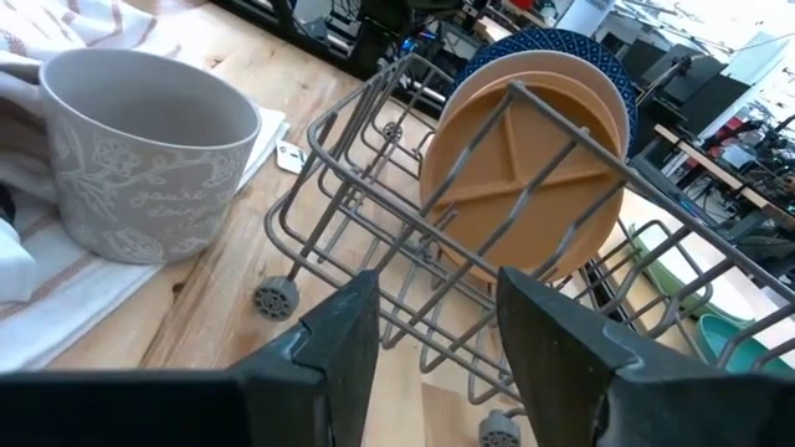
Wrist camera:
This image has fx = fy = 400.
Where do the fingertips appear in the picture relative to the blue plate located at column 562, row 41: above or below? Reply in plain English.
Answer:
The fingertips appear below the blue plate located at column 562, row 41 in the picture.
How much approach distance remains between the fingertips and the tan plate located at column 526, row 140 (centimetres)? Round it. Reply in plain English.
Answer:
About 28 cm.
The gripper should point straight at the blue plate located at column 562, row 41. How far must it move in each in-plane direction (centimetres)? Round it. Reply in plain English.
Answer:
Adjust 16 cm right and 8 cm up.
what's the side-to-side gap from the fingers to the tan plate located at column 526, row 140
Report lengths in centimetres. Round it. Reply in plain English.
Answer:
That's 11 cm right.
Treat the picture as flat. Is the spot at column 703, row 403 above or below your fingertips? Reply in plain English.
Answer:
In the picture, the spot at column 703, row 403 is below the fingertips.
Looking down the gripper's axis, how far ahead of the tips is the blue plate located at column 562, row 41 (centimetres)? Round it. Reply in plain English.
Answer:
36 cm along the approach axis.
